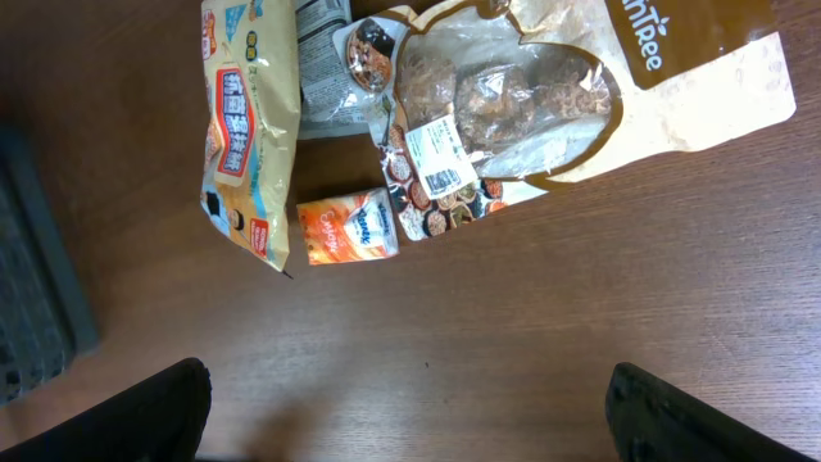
In which lateral direction, left or right, does the barcode @ (440, 180) sit relative to the gripper?

right

Advance the TCP 10 cm along its approach direction: would it remain short of the barcode @ (440, 180)? (yes/no)

yes

